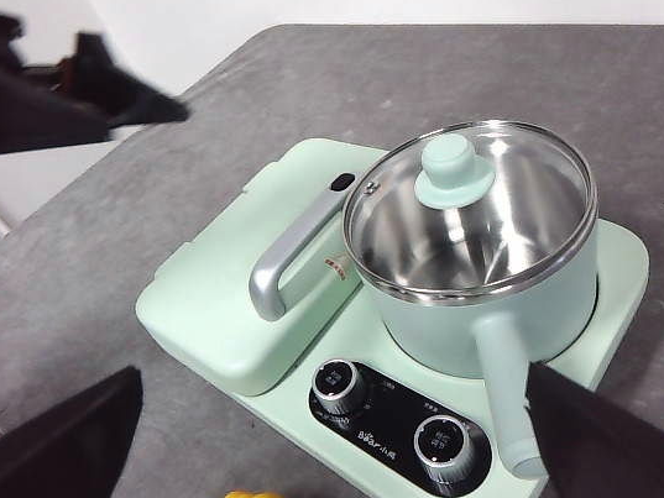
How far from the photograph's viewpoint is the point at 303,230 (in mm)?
419

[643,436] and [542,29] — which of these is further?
[542,29]

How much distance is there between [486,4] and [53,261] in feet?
2.27

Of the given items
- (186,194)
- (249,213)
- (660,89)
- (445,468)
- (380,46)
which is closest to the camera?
(445,468)

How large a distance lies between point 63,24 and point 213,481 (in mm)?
1274

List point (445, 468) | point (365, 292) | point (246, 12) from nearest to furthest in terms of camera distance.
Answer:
point (445, 468) < point (365, 292) < point (246, 12)

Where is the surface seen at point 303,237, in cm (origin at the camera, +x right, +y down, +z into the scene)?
(-2.1, -0.8, 41.4)

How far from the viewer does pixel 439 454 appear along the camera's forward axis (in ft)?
1.05

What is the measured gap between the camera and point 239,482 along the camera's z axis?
1.423ft

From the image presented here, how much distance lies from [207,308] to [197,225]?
0.887ft

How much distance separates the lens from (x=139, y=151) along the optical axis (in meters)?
0.90

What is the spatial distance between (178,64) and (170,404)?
43.62 inches

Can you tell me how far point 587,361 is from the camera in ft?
1.14

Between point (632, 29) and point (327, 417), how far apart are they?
0.60m

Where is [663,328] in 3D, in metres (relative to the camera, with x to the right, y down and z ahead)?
(0.238, 0.057, 0.403)

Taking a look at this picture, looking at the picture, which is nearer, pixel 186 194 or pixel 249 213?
pixel 249 213

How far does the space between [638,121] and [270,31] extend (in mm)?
725

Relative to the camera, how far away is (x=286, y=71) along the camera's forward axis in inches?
36.31

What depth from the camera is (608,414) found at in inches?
3.76

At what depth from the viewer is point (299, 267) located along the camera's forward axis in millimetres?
421

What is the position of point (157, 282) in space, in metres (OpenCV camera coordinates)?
(-0.154, 0.030, 0.494)

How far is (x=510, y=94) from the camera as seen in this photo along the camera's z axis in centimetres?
66.3

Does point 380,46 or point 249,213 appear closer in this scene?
point 249,213
